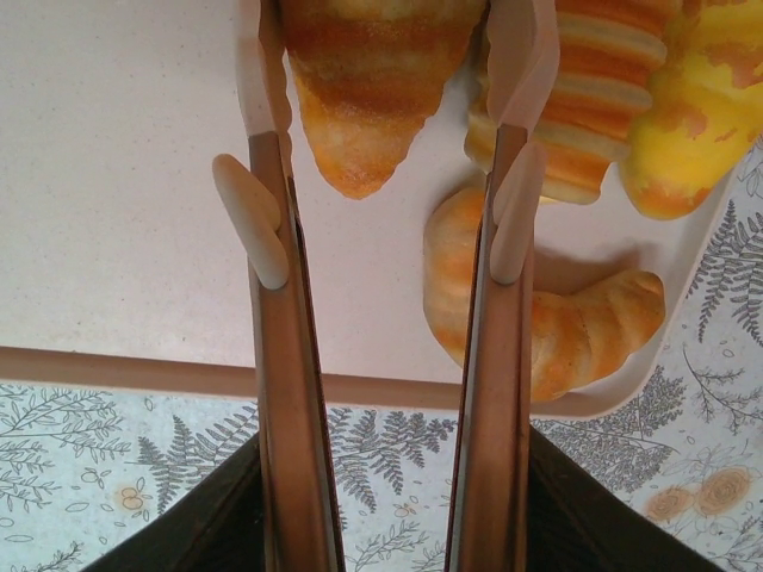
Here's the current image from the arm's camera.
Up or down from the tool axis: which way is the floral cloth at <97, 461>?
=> down
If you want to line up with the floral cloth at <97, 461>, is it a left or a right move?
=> left
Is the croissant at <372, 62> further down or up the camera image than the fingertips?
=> up
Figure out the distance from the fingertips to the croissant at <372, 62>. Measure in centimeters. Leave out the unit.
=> 10.5
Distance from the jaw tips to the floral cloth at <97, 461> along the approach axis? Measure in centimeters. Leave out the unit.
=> 8.3
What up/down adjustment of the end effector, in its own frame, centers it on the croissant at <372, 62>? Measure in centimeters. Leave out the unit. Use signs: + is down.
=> -7.0
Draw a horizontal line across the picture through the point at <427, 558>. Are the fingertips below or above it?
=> above
